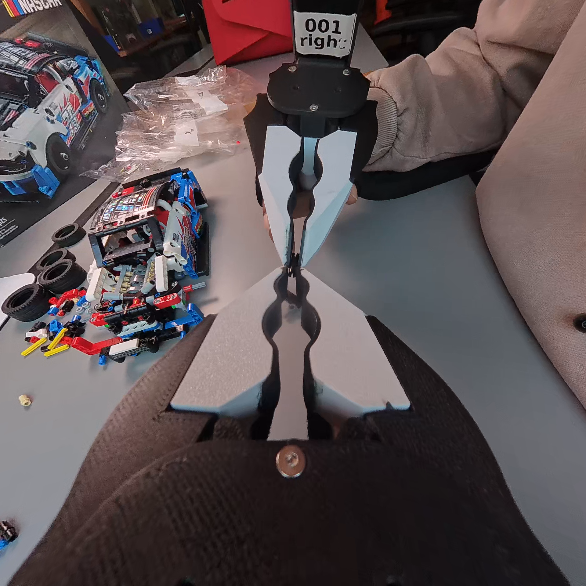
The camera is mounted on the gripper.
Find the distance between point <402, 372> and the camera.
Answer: 7.4 centimetres.
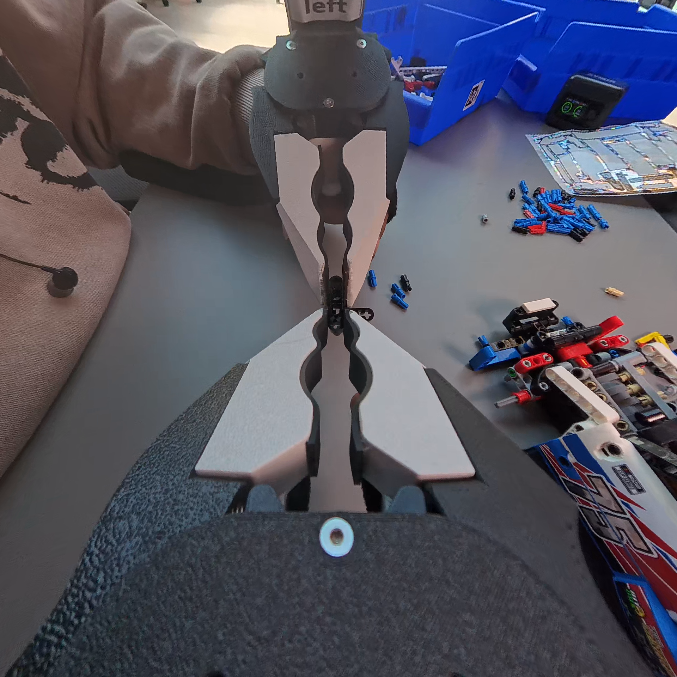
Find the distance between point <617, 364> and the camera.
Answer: 17.8 centimetres.
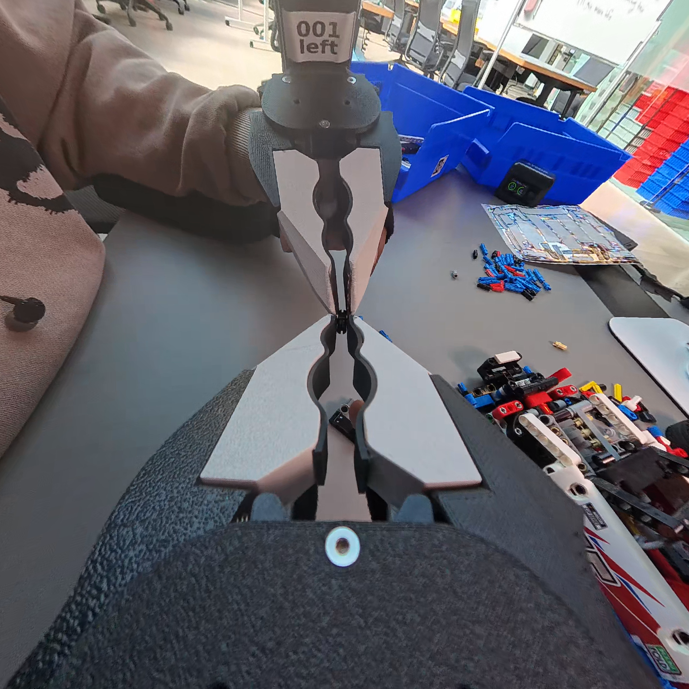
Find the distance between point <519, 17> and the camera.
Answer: 201.7 centimetres.
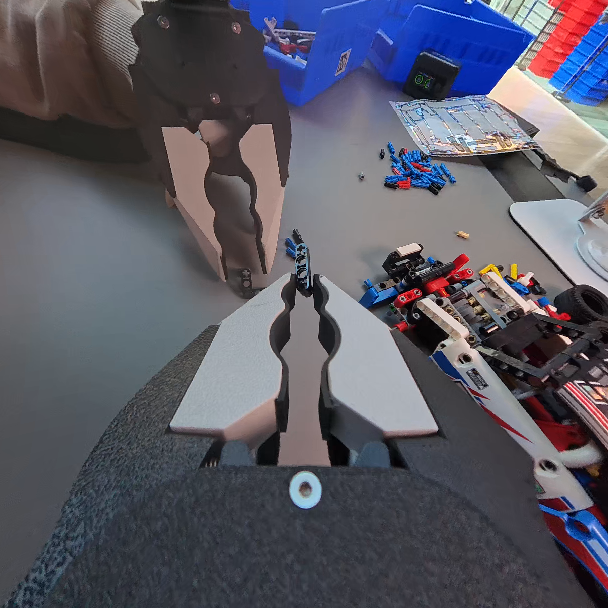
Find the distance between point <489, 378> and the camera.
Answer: 15.8 centimetres.
